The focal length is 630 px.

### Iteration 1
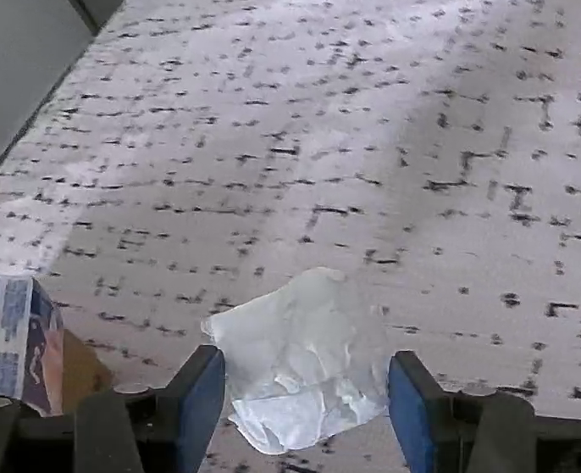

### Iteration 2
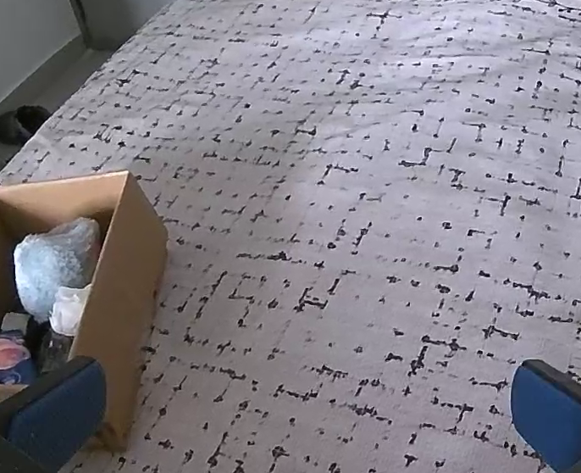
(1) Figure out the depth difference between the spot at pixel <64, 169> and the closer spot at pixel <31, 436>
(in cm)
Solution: Relative to the spot at pixel <31, 436>, the spot at pixel <64, 169> is further back by 56.1 cm.
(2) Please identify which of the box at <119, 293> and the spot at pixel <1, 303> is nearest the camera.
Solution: Of the two, the box at <119, 293> and the spot at pixel <1, 303>, the one nearest the camera is the box at <119, 293>.
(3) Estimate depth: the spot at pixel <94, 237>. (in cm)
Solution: Judging by eye, the spot at pixel <94, 237> is 46.7 cm from the camera.
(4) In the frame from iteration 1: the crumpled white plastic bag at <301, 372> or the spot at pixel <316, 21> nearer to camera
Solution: In the comparison between the crumpled white plastic bag at <301, 372> and the spot at pixel <316, 21>, the closer to the camera is the crumpled white plastic bag at <301, 372>.
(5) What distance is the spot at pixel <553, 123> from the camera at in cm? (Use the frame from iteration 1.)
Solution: From where the picture was taken, the spot at pixel <553, 123> is about 31.8 cm away.
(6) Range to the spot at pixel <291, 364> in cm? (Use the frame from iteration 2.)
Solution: Along the camera's viewing axis, the spot at pixel <291, 364> is 42.6 cm out.
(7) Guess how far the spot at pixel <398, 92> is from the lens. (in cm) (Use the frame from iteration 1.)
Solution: The spot at pixel <398, 92> lies at roughly 39.0 cm from the camera.
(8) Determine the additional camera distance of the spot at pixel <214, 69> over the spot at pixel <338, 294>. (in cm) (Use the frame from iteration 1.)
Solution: Behind the spot at pixel <338, 294>, at a greater camera distance, sits the spot at pixel <214, 69>, by 38.3 cm.
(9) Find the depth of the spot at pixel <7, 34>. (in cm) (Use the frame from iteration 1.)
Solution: The camera sees the spot at pixel <7, 34> at a depth of 150.5 cm.
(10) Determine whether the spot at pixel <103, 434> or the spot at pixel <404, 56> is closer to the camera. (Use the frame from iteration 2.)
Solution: Weighing the spot at pixel <103, 434> against the spot at pixel <404, 56> for camera distance, the nearer is the spot at pixel <103, 434>.
